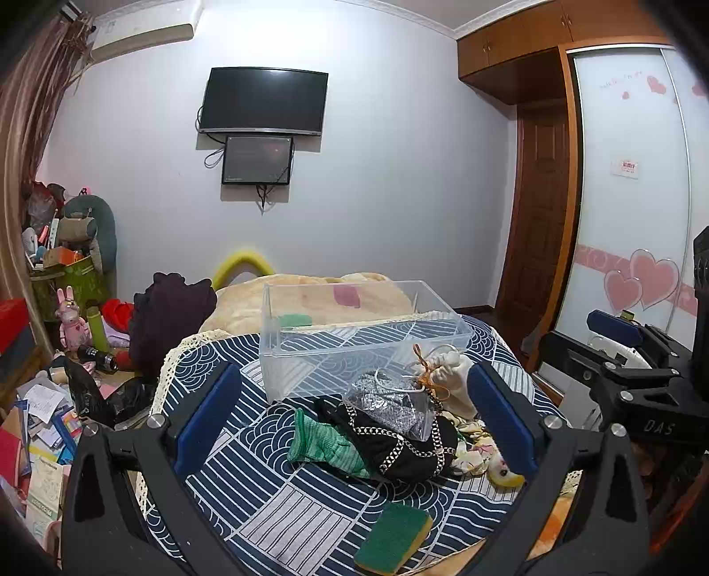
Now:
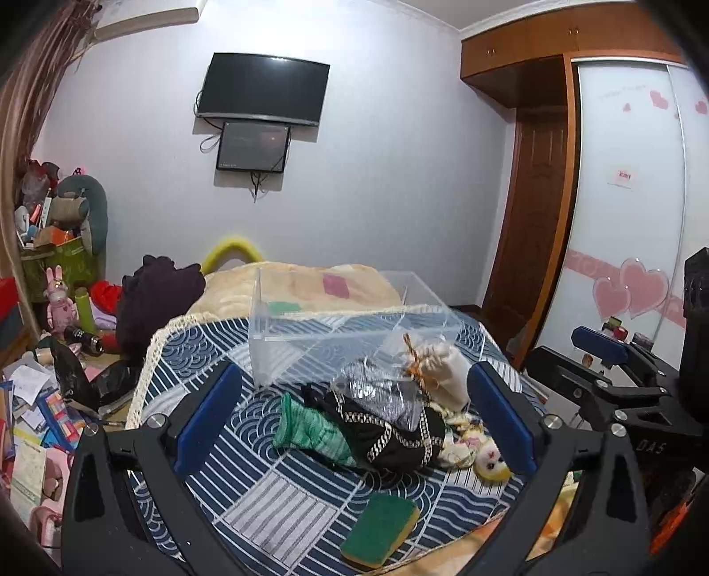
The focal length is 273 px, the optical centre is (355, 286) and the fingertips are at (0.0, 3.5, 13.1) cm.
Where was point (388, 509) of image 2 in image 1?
[401, 519]
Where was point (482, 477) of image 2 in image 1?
[496, 484]
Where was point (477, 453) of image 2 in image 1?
[490, 460]
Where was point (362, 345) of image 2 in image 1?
[374, 357]
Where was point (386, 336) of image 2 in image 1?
[397, 347]
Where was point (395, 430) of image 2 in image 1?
[407, 441]
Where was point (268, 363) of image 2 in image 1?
[280, 378]
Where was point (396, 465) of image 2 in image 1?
[409, 476]
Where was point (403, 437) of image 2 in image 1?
[415, 448]
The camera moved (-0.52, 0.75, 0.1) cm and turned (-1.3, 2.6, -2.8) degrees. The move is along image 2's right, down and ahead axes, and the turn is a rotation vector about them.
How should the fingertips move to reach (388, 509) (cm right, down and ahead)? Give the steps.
Same point in image 1: (401, 519)
Lens distortion: too large to triangulate
Estimated depth ~ 15.4 cm
Right of the camera ~ 2.5 cm
Down from the camera ~ 16.8 cm
Offset = (right, down, depth) - fingertips = (2.5, 16.8, 15.4) - (0.0, 3.5, 13.1) = (2.5, 13.3, 2.3) cm
Would closing now pinch that exact spot? no
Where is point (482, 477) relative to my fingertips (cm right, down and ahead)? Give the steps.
Same point in image 1: (496, 484)
Lens distortion: too large to triangulate
Estimated depth ~ 20.3 cm
Right of the camera ~ 12.9 cm
Down from the camera ~ 19.3 cm
Offset = (right, down, depth) - fingertips = (12.9, 19.3, 20.3) - (0.0, 3.5, 13.1) = (12.9, 15.8, 7.2) cm
Would closing now pinch that exact spot? no
